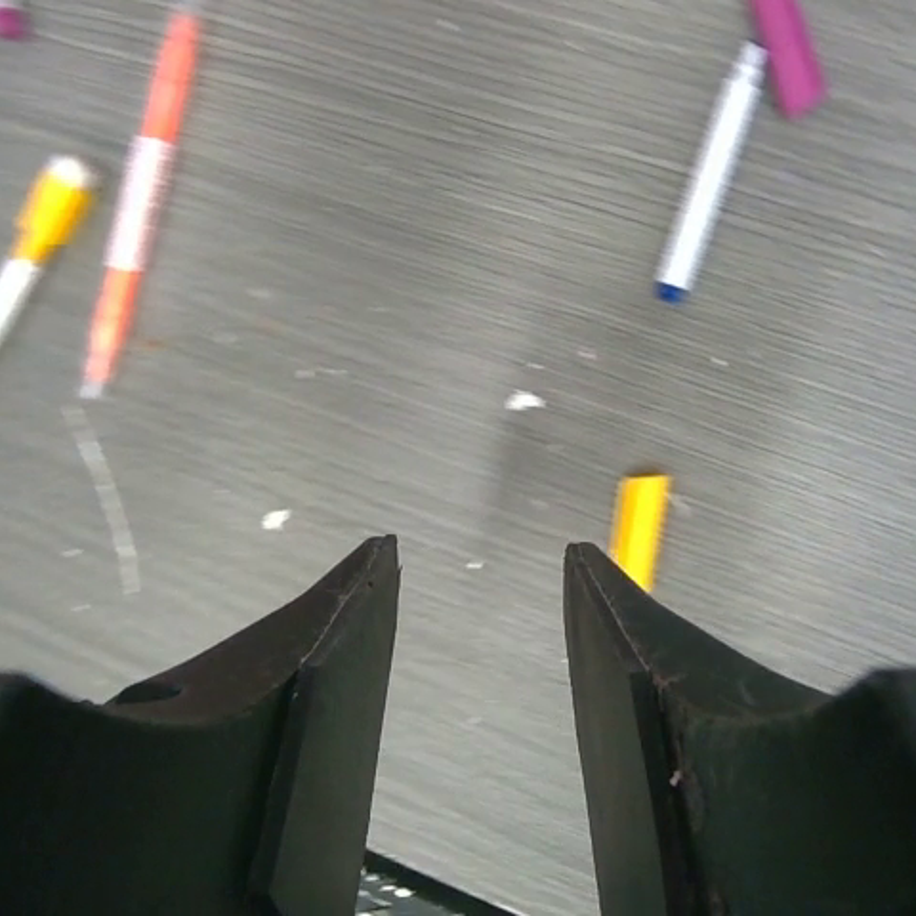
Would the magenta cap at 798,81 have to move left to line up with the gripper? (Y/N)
Y

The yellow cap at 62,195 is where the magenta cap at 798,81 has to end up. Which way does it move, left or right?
Left

